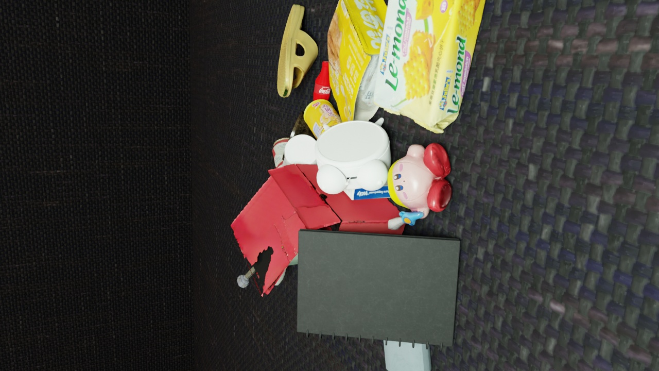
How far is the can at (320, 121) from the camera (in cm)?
97.8
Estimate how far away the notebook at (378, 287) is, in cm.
69.5
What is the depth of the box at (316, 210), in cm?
81.7
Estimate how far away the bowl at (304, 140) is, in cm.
109.7
